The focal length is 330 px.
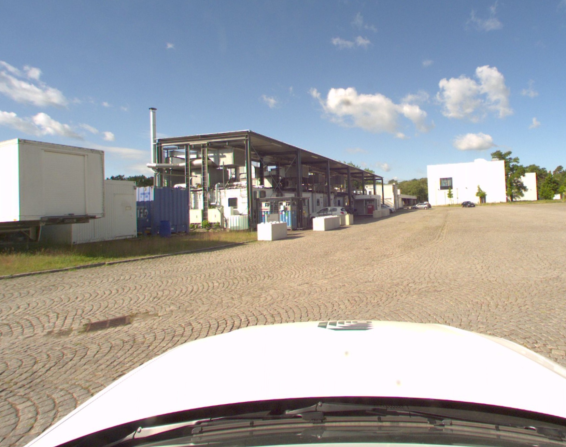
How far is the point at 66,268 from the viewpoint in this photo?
1097 centimetres

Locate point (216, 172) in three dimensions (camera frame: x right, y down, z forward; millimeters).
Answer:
(-4946, -4025, 26907)

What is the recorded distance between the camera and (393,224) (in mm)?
25625

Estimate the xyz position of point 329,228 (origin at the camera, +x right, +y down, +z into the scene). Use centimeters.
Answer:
(318, 32, 2184)

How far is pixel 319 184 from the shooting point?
40.1m

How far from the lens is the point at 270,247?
45.2ft

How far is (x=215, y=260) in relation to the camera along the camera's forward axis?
11.2 m

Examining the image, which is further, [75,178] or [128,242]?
[128,242]

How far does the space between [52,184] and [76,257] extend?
243cm

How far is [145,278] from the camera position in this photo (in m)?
8.93

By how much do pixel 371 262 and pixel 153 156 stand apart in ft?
75.2

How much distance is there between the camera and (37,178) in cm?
1169

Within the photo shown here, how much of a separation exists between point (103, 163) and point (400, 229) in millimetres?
15934

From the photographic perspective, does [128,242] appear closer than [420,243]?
No

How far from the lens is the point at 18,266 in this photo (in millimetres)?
11192

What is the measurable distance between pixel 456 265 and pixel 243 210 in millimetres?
18543

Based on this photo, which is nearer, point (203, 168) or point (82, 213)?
point (82, 213)

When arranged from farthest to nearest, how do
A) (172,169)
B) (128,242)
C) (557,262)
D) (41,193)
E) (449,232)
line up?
1. (172,169)
2. (449,232)
3. (128,242)
4. (41,193)
5. (557,262)

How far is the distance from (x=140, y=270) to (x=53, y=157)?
5.28 m

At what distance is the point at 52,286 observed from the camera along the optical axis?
8809 mm

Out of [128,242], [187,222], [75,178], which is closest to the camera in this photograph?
[75,178]

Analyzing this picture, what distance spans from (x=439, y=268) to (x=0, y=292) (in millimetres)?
9688

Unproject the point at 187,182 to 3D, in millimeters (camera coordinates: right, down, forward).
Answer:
(-6835, -3108, 26054)
